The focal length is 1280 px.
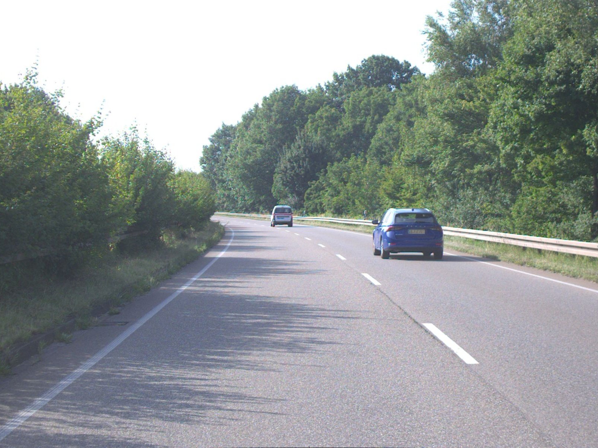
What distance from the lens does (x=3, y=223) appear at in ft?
48.8

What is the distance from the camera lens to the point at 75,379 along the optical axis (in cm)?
1122

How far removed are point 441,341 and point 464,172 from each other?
50.6 m

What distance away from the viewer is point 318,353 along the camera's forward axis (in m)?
13.1

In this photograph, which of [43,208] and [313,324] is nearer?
[43,208]

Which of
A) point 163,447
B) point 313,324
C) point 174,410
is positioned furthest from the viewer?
point 313,324

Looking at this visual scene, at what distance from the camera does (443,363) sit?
1238 cm

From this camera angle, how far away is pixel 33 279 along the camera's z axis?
56.7 feet

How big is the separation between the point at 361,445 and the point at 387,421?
2.80 ft

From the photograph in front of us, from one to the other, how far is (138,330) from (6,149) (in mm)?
3189

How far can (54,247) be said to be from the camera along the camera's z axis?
17.5 m

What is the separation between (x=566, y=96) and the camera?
37.6 meters

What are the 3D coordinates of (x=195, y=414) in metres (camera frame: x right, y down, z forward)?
(-0.75, 1.38, 9.33)

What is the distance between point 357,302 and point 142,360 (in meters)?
7.56

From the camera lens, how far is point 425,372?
11.7 m

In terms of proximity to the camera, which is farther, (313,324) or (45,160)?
(45,160)

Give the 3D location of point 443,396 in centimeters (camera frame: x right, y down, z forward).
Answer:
(116, 138, 1033)

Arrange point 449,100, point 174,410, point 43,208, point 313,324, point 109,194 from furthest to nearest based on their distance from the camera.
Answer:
point 449,100 > point 109,194 > point 313,324 > point 43,208 > point 174,410

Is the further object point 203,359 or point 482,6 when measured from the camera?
point 482,6

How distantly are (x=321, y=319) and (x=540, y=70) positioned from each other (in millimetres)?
23203

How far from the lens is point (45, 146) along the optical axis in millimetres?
17961

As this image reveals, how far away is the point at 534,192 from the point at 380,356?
4181 cm

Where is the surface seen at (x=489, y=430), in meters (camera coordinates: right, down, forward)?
(1.30, 1.40, 8.77)
